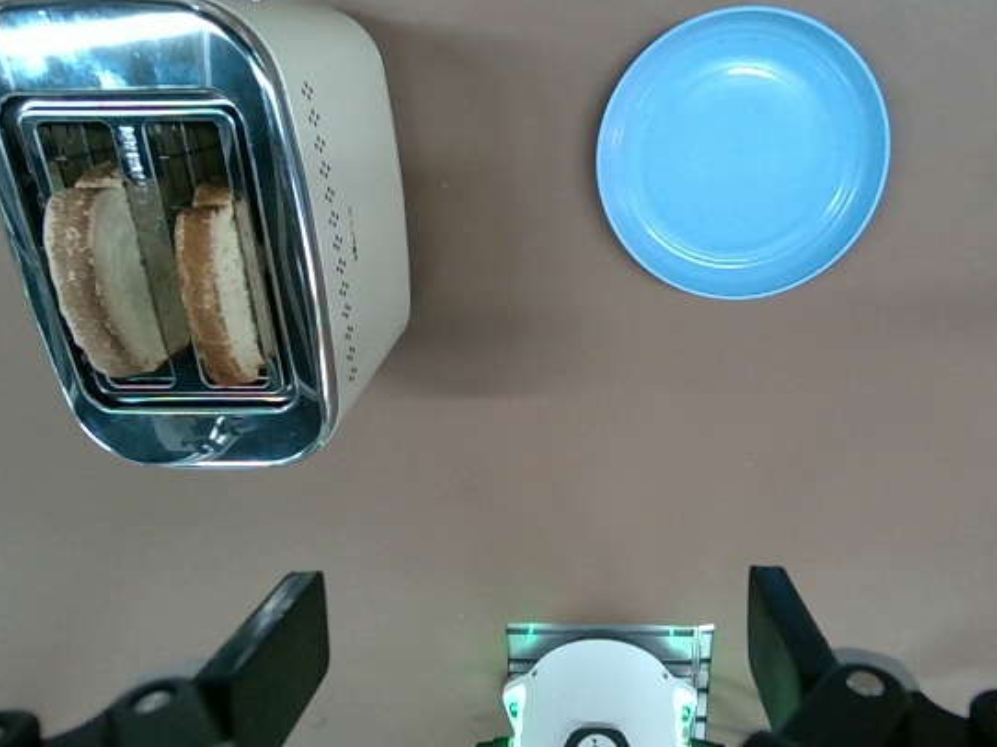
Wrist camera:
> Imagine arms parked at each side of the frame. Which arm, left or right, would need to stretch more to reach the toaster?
Right
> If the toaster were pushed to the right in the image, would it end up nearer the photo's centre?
Yes
